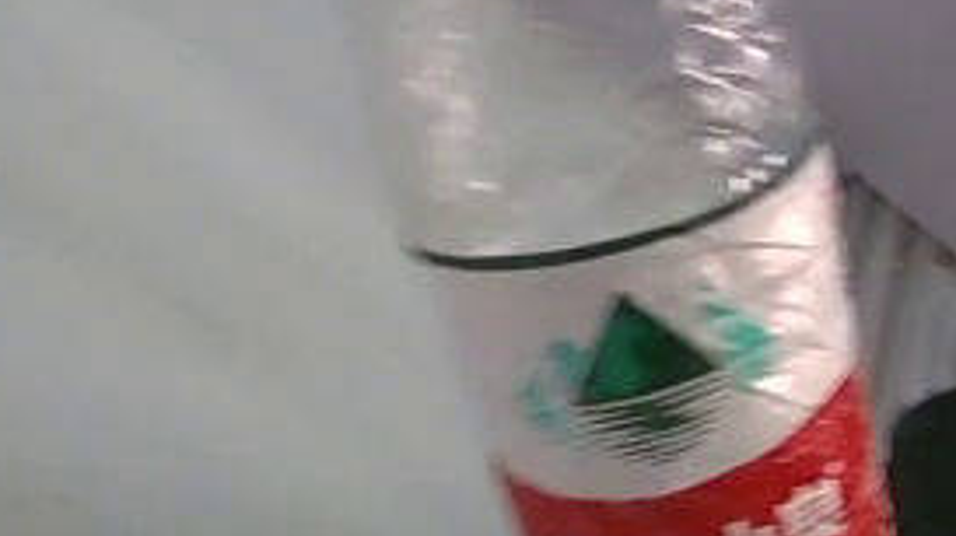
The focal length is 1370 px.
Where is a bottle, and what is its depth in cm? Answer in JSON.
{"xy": [579, 71], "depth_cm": 18.3}
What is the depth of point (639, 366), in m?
0.19
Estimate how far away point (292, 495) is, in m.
0.49
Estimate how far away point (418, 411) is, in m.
0.54
